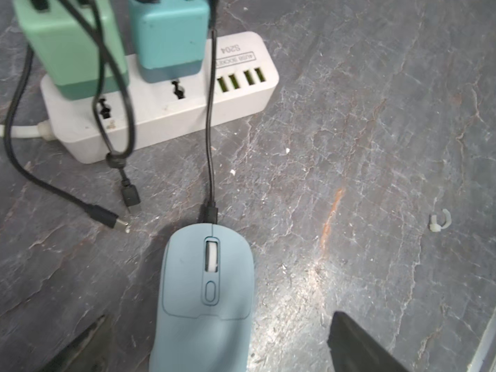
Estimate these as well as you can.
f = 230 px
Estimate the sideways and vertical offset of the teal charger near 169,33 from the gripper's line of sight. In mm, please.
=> left: 27 mm / up: 106 mm
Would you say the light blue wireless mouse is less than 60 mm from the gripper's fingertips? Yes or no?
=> yes
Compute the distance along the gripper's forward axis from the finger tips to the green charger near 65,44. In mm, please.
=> 67 mm
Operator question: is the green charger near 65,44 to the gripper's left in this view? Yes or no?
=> yes
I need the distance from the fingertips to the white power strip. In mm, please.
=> 129 mm
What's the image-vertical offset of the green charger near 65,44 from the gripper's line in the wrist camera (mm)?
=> up: 100 mm
